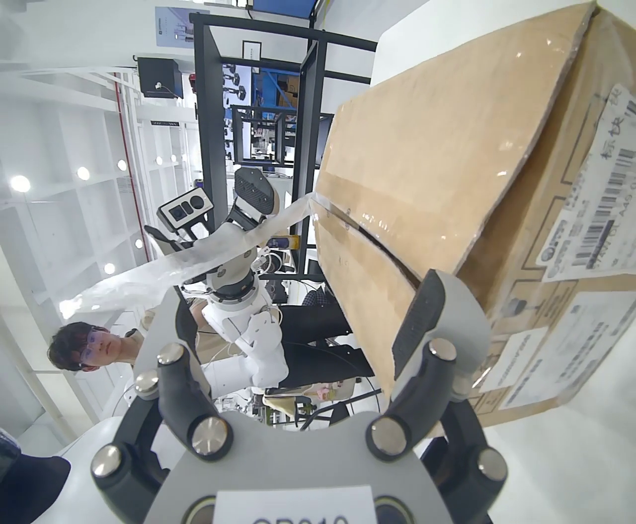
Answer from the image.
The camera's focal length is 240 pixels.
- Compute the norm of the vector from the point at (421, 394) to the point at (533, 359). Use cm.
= 13.5
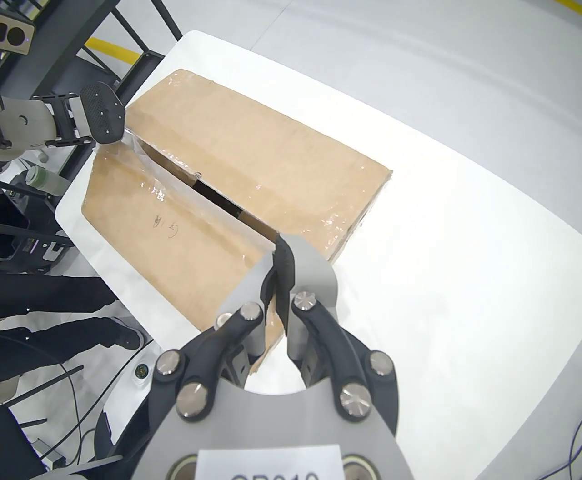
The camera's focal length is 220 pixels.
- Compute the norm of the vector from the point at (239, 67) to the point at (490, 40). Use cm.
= 155.4
